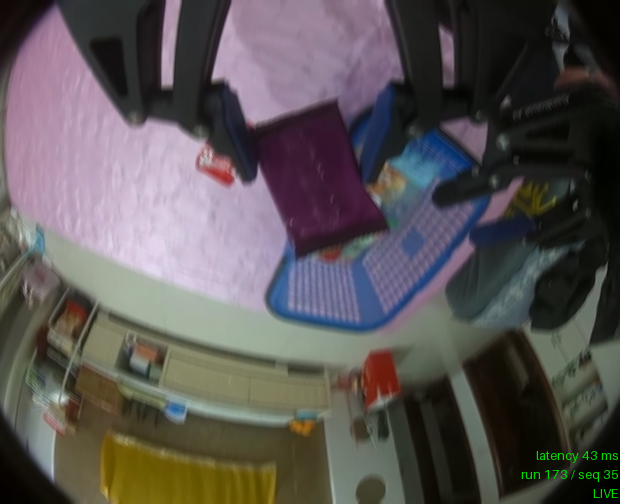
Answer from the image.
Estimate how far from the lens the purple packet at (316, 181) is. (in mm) Somewhere near 113 mm.
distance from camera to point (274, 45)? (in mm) Somewhere near 203 mm.
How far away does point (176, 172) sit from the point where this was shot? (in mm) The camera is 287 mm from point (176, 172).
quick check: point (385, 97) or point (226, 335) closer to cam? Point (385, 97), it seems.
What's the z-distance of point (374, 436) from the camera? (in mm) The camera is 1409 mm from point (374, 436).
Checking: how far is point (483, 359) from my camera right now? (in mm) The camera is 2153 mm from point (483, 359).
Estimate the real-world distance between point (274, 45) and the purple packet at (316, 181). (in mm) Just about 221 mm.
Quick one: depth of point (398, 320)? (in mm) Maybe 535 mm.
